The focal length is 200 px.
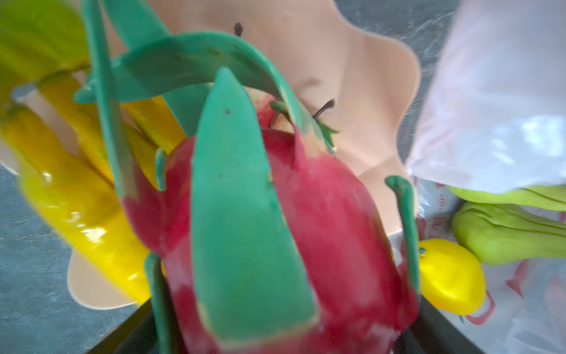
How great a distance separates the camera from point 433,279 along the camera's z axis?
19.8cm

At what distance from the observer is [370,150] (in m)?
0.156

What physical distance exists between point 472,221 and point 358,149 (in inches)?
6.43

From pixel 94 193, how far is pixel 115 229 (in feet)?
0.073

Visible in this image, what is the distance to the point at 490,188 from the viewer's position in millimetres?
81

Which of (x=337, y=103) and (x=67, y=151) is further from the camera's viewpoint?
(x=337, y=103)

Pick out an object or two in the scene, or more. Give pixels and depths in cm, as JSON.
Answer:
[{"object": "lemon", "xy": [450, 275], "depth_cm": 19.4}]

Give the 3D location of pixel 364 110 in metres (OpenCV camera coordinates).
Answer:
(0.058, -0.043, 0.148)

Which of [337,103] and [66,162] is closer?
[66,162]

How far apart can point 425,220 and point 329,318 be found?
0.801 ft

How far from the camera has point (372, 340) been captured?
2.11 inches

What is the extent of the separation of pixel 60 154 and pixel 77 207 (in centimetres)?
2.8

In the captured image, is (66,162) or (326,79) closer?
(66,162)

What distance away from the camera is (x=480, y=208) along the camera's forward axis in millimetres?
209

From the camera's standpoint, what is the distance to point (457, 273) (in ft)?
0.636

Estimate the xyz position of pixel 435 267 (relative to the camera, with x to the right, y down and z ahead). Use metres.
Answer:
(0.150, 0.091, 0.199)

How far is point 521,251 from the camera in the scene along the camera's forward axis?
19.3 centimetres

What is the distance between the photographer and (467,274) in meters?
0.195
